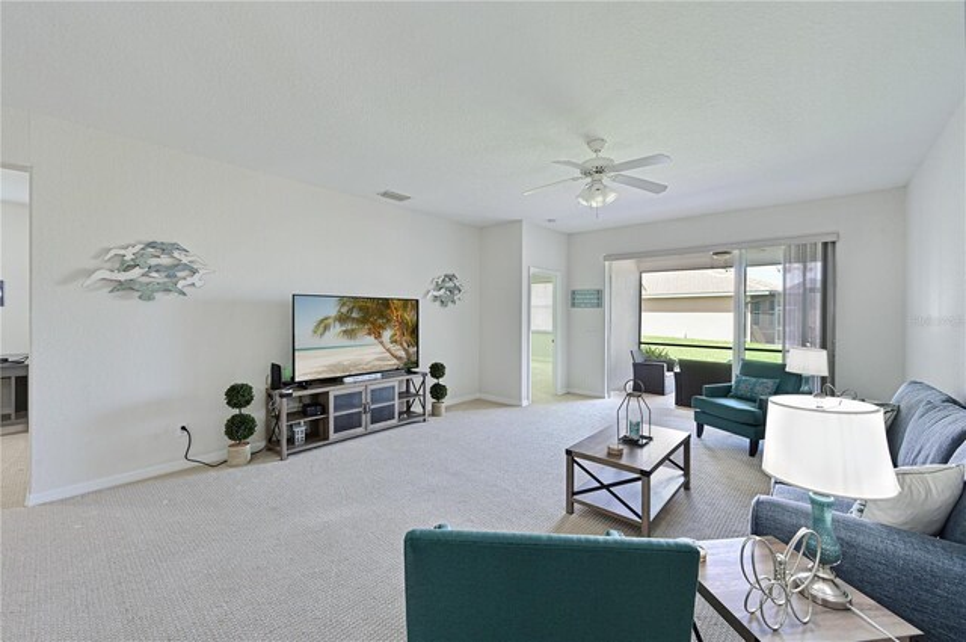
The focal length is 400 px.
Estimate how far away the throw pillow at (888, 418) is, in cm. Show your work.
Edge pixels: (888, 402), (888, 432)
True size ≈ 18.9 cm
Size in pixels = 432 - 402 = 30 px
Distance = focal length * true size / size in pixels = 400 * 18.9 / 30 = 252.0 cm
